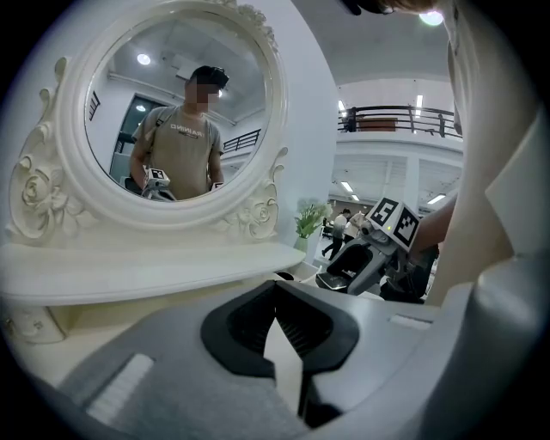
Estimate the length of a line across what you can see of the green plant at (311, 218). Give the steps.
Real size ~ 14.4 cm
Endpoints: (308, 237), (316, 199)
Apparent size = sqrt((316 - 308)**2 + (237 - 199)**2) = 39 px
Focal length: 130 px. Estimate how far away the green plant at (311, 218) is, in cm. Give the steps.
Depth = focal length * real size / apparent size = 130 * 14.4 / 39 = 48.0 cm
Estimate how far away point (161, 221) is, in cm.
19.2
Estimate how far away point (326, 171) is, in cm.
76.8
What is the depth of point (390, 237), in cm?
17.1
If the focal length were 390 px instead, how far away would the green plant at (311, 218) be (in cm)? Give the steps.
Depth = focal length * real size / apparent size = 390 * 14.4 / 39 = 144.0 cm
